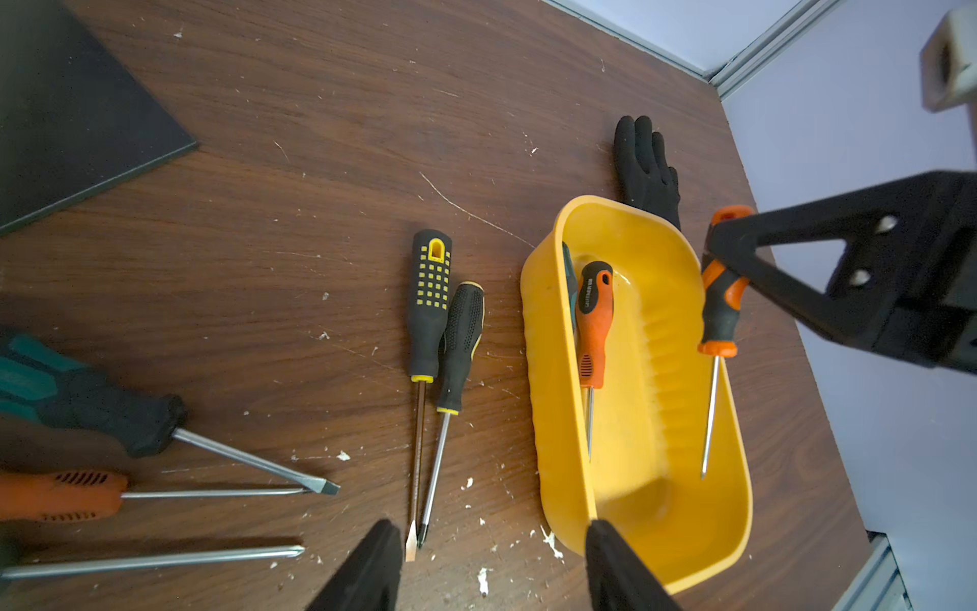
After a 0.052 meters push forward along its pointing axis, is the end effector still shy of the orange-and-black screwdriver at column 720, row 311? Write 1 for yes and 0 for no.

1

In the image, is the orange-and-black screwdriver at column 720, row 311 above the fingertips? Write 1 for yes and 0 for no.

1.

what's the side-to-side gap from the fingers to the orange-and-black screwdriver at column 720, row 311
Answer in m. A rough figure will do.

Around 0.13 meters to the right.

